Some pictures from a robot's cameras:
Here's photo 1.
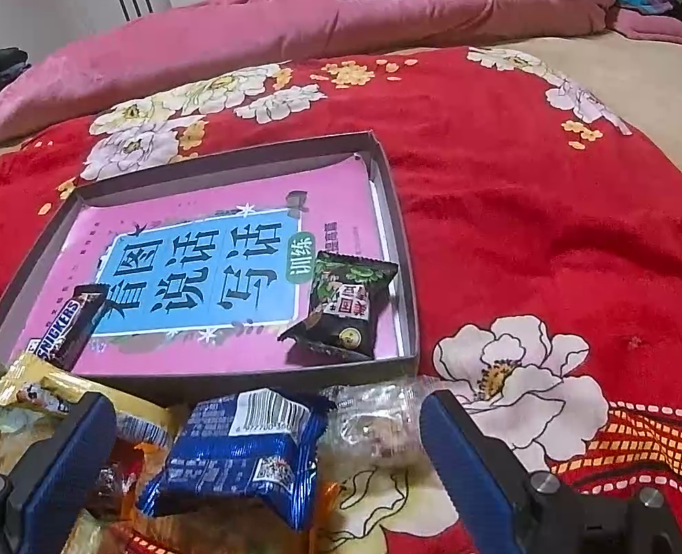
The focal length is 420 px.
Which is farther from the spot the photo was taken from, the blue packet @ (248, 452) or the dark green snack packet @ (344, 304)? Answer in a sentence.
I'd go with the dark green snack packet.
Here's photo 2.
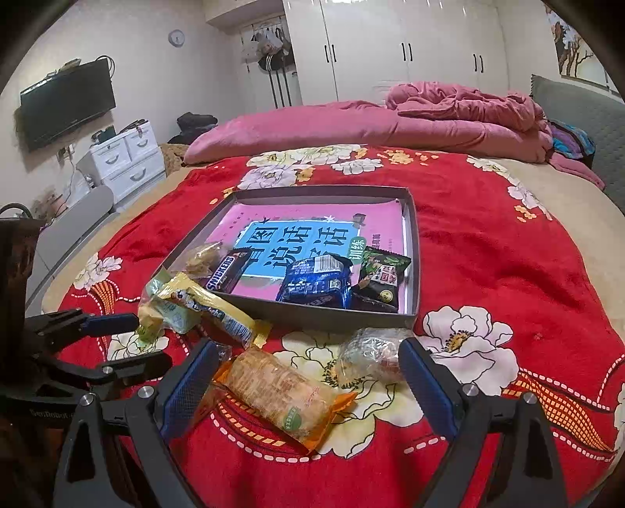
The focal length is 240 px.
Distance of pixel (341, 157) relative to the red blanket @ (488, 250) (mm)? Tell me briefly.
389 millimeters
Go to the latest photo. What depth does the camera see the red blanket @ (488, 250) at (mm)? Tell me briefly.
Approximately 229 millimeters.
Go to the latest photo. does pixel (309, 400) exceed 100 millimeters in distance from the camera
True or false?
True
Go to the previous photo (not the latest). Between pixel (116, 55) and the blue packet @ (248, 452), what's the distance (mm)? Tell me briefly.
About 759 millimeters, straight-line.
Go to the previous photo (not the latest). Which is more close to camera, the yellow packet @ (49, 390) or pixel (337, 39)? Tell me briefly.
The yellow packet @ (49, 390), by the look of it.
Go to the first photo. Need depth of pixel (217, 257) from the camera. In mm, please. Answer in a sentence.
It's 300 millimeters away.
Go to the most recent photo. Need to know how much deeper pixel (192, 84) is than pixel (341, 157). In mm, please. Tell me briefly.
Around 1235 millimeters deeper.
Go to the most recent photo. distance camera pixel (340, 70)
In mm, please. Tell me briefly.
About 1817 millimeters from the camera.
